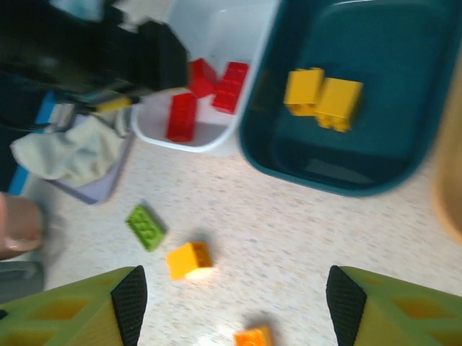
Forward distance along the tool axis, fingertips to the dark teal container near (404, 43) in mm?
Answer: about 252 millimetres
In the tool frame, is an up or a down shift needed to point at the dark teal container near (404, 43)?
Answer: up
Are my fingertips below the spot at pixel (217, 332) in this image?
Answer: no
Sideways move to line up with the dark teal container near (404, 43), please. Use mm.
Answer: 175 millimetres right
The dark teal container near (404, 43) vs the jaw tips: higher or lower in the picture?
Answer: higher
